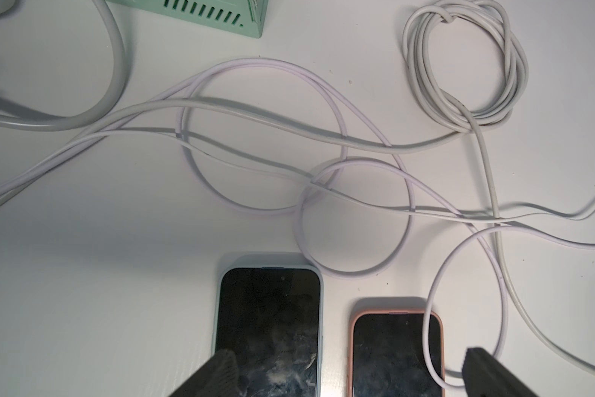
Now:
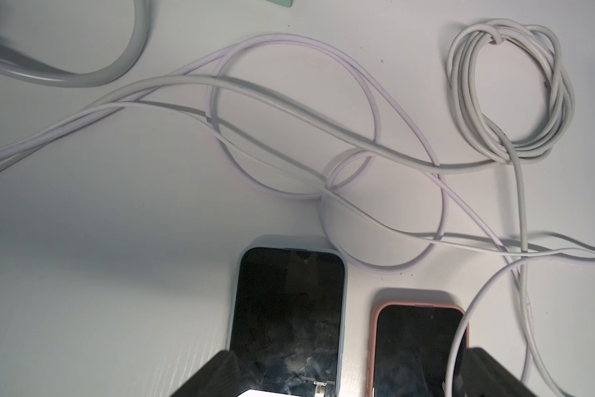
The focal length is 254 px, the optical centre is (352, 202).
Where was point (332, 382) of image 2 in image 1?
[312, 391]
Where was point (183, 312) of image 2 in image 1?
[170, 332]
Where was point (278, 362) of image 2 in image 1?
[261, 375]
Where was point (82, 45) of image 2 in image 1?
[67, 90]
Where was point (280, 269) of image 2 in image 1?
[259, 286]
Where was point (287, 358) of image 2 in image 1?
[269, 370]
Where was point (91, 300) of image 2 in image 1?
[85, 325]
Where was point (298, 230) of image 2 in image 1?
[276, 248]
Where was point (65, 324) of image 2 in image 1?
[62, 349]
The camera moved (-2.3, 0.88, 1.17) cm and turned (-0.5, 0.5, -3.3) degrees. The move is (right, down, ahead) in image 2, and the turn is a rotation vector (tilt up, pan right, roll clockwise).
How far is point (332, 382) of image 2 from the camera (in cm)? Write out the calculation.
Same point in image 1: (312, 391)
Lens distortion: small, but non-square pixels can throw off triangulation
Estimated depth: about 16.6 cm
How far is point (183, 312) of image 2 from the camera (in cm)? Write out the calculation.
Same point in image 1: (170, 332)
Lens distortion: small, but non-square pixels can throw off triangulation
Estimated depth: about 16.2 cm
